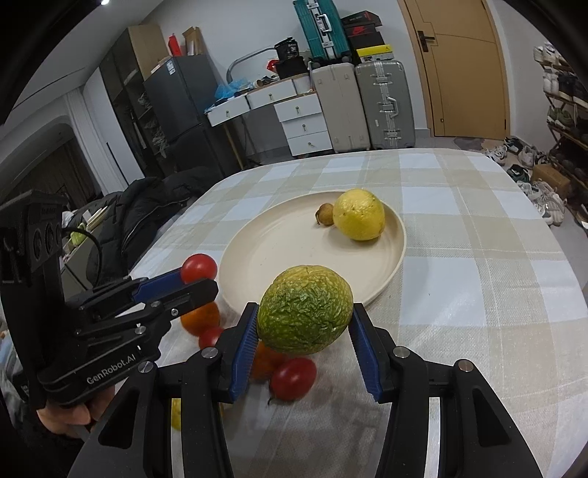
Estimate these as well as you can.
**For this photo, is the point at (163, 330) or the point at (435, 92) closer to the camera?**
The point at (163, 330).

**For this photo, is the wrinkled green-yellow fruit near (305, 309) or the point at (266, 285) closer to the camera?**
The wrinkled green-yellow fruit near (305, 309).

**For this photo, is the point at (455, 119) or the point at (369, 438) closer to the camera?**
The point at (369, 438).

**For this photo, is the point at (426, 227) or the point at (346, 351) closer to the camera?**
The point at (346, 351).

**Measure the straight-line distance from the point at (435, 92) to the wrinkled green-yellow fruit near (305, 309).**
Approx. 2.792 m.

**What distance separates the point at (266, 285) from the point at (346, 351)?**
Approx. 0.114 m.

